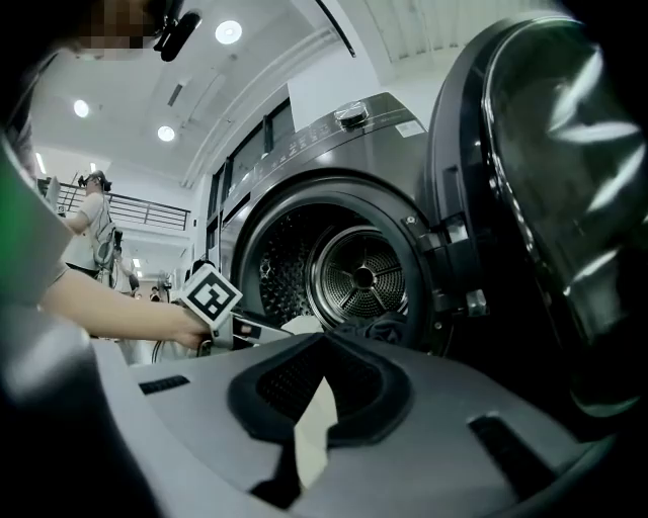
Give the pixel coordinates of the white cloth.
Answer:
(315,431)

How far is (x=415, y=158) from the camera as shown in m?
0.18

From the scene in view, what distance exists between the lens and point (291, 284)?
0.71 meters

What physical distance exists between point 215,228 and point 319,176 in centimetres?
439.6

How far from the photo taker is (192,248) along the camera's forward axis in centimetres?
336.0

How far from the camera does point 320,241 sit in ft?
2.50

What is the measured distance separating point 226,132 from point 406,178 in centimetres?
464.5

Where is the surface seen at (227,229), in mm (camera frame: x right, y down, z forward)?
(-291, -82, 413)

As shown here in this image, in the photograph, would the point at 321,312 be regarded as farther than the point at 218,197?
No

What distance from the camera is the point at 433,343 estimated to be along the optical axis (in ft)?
0.52

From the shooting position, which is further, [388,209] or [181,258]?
[181,258]

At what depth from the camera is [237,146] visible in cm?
322.8

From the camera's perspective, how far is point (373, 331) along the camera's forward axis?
0.30 m

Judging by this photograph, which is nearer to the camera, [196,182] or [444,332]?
[444,332]

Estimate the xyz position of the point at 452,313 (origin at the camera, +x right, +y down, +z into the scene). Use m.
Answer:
(0.135, 0.060, 0.127)

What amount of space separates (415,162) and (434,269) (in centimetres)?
15.2

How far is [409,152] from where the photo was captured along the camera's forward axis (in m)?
0.18

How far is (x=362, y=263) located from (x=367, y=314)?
0.23 metres
